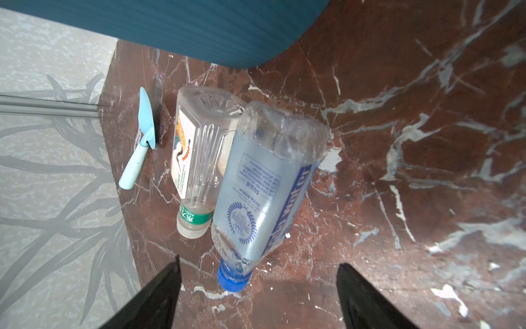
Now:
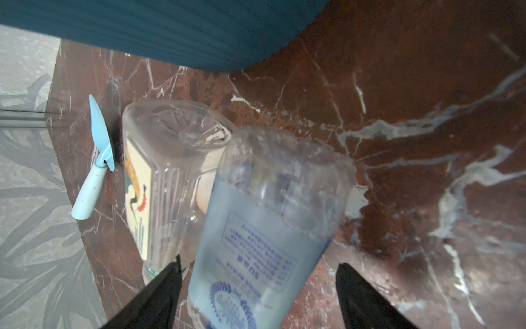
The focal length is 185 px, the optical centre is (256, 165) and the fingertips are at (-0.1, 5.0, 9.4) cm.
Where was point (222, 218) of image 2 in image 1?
[238, 158]
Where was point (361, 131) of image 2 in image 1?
[337, 108]
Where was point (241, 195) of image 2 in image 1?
[250, 141]
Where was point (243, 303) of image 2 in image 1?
[249, 213]
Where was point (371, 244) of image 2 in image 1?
[343, 190]
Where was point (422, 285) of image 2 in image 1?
[376, 217]
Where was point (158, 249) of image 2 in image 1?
[194, 185]
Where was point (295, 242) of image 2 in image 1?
[281, 167]
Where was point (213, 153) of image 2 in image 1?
[234, 119]
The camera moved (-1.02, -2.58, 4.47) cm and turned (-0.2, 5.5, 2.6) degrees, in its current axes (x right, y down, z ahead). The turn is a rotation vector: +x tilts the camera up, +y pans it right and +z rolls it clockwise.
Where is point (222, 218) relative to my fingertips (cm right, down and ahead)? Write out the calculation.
Match in image 1: (238, 158)
Lens distortion: small, but non-square pixels can throw off triangulation
Depth ≈ 8.2 cm
Right of the camera ≈ -1.5 cm
Down from the camera ≈ 2.2 cm
From the fingertips = (right, down, depth) - fingertips = (-1.5, 2.2, 8.2) - (-0.1, 5.0, 9.4) = (-1.4, -2.8, -1.2) cm
If I closed now, would that point be between the fingertips? no
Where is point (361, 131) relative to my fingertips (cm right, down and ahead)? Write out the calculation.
Match in image 1: (337, 108)
Lens distortion: small
Corrected for the turn = (337, 108) rotated by (0.2, -5.5, -2.6) degrees = (314, 106)
Disparity in x = 314 - 361 = -47 px
Pixels from centre = 314 - 256 = 58 px
Depth = (focal length × move right - pixels from centre × move ahead) / disparity = (185 × (-1.02) - 58 × 4.47) / (-47) = (-188.7 - 259.26) / (-47) = -447.96 / (-47) = 9.5 cm
Right of the camera = (x - centre x) × depth / focal length = (361 - 256) × 9.5 / 185 = 5.4 cm
Down from the camera = (y - centre y) × depth / focal length = (131 - 165) × 9.5 / 185 = -1.7 cm
From the fingertips = (right, down, depth) - fingertips = (5.4, -1.7, 9.5) - (-0.1, 5.0, 9.4) = (5.5, -6.7, 0.1) cm
If I closed now, would that point be between the fingertips? no
